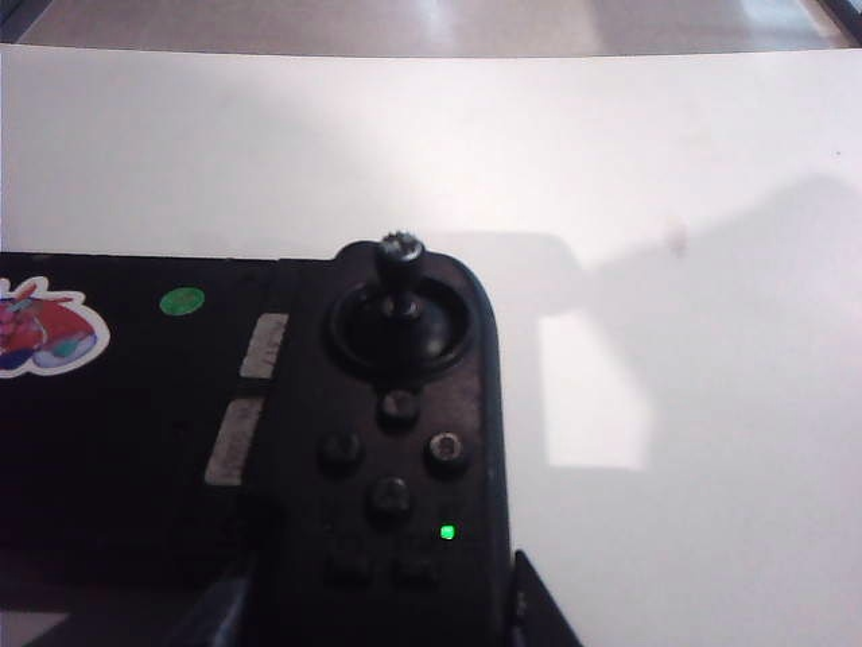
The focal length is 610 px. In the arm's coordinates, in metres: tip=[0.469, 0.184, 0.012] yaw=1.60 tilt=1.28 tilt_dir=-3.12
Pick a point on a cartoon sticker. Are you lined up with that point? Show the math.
Cartoon sticker: at (51, 333)
Going straight down, the gripper lands at: (381, 560)
Gap right in the picture ~ -0.080 m
Gap up in the picture ~ 0.054 m
Picture right, in the arm's axes = (cos(yaw), sin(yaw)) = (cos(1.60), sin(1.60)) = (-0.029, 1.000)
Picture up, in the arm's axes = (-sin(yaw), cos(yaw)) = (-1.000, -0.029)
Move = gap right * picture right + gap up * picture up = -0.080 * (-0.029, 1.000) + 0.054 * (-1.000, -0.029) = (-0.052, -0.082) m
Goal = tip + move = (0.469, 0.184) + (-0.052, -0.082) = (0.417, 0.102) m
Distance to move = sqrt((-0.052)**2 + (-0.082)**2) = 0.097 m
Lined up (within 0.02 m)? 0.097 >= 0.02, so no
